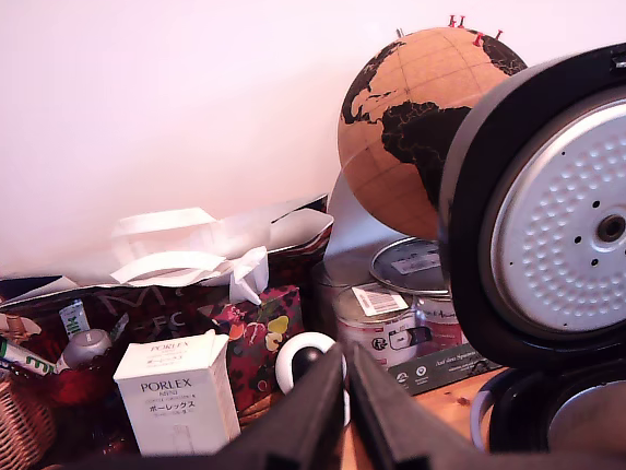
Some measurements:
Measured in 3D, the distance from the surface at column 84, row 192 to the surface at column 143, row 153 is 86 millimeters.
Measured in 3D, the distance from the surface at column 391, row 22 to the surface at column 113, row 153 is 364 millimeters.
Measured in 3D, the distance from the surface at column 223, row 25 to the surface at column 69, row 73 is 177 millimeters.
